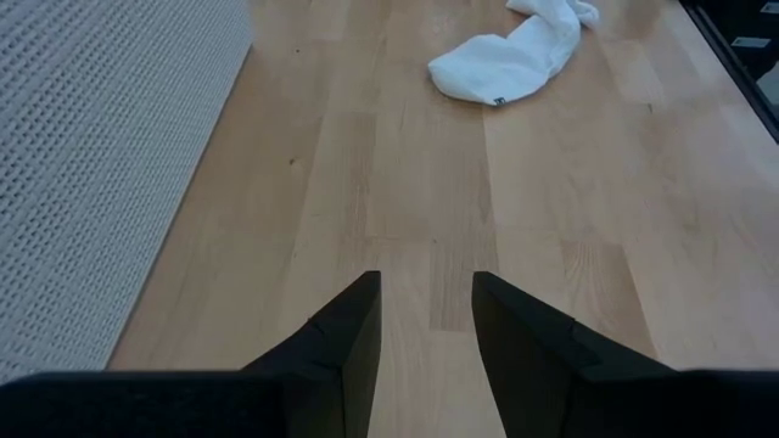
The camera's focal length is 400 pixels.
Per the wrist feed, pointing the jaws at the fabric at (496, 68) needs a move up.
The approach-axis offset between the TCP and the fabric at (496, 68) is 26.7 centimeters.
Compared with the jaws, the fabric at (496, 68) is off to the right.
